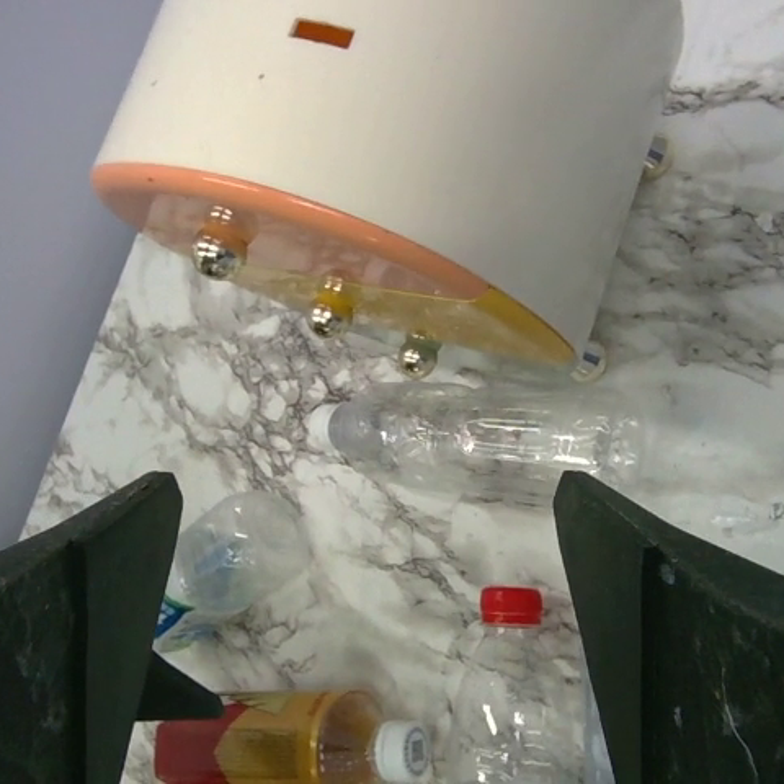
end effector to the gold-and-red-labelled bottle axial (mm) ... 26
L/R offset from the jaws to the label located at (x=244, y=747) (mm) ... 81 to the left
TCP approach distance the label located at (x=244, y=747) (mm) ... 25
L/R offset from the jaws to the gold-and-red-labelled bottle (mm) ... 51 to the left
